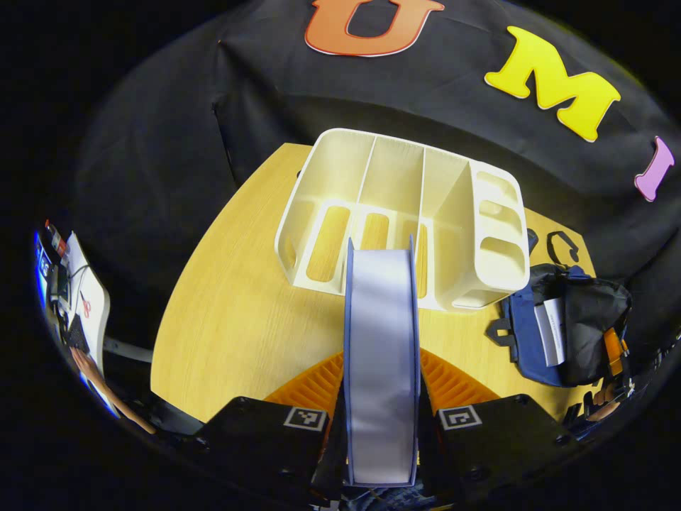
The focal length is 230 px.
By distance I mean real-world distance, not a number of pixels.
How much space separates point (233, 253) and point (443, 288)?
39.1cm

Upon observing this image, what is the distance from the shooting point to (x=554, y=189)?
396mm

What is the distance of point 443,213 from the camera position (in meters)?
0.386

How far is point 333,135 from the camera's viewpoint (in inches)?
12.13

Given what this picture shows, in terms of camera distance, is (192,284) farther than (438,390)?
Yes

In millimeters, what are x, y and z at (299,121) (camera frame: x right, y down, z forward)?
(-130, -403, 501)

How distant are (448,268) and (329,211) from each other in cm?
25.8

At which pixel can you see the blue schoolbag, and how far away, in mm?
[527,333], 294 mm

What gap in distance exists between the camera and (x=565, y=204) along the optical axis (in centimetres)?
41.5

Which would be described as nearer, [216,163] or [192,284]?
[192,284]

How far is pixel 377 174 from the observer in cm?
36.3

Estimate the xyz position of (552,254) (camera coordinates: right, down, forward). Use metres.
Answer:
(0.592, -0.007, 0.424)

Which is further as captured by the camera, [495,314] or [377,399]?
[495,314]

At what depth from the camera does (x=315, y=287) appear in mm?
369

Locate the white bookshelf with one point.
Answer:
(399, 221)

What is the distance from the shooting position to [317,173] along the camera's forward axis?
34.1 cm

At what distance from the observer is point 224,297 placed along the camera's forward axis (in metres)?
0.360

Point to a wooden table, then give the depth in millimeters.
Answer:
[237, 319], 339 millimeters

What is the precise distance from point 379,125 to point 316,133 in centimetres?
17.9

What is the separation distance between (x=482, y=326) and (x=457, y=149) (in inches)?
18.54

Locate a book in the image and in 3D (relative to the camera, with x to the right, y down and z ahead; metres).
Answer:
[380,305], at (0.022, 0.032, 0.121)
